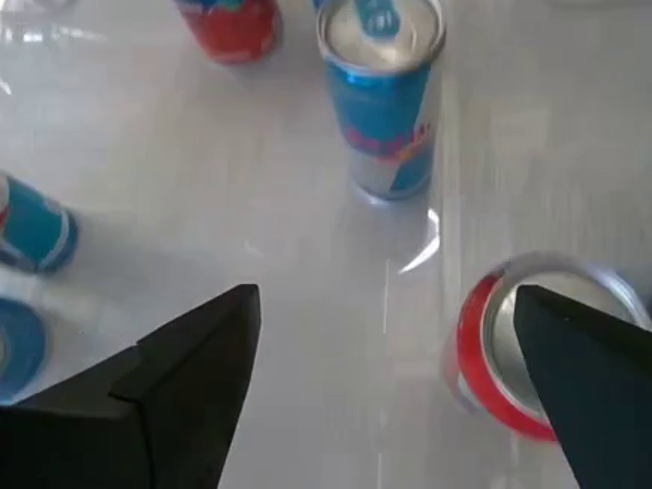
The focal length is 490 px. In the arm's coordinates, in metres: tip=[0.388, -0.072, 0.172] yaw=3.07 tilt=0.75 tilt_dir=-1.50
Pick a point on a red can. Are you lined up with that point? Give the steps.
Red can: pixel (474, 349)
Spot straight below the gripper: (411, 377)
Error right in the image ~ 0.024 m
Error up in the image ~ 0.000 m
Image right, in the arm's axes = (cos(yaw), sin(yaw)) = (cos(3.07), sin(3.07)) = (-0.997, 0.072)
Image up, in the arm's axes = (-sin(yaw), cos(yaw)) = (-0.072, -0.997)
Move = error right * image right + error up * image up = 0.024 * (-0.997, 0.072) + 0.000 * (-0.072, -0.997) = (-0.024, 0.002) m
New position = tip + move = (0.388, -0.072) + (-0.024, 0.002) = (0.364, -0.070) m
Length of the move = sqrt((-0.024)**2 + 0.002**2) = 0.024 m
Lined up (within 0.02 m)? 0.024 >= 0.02, so no
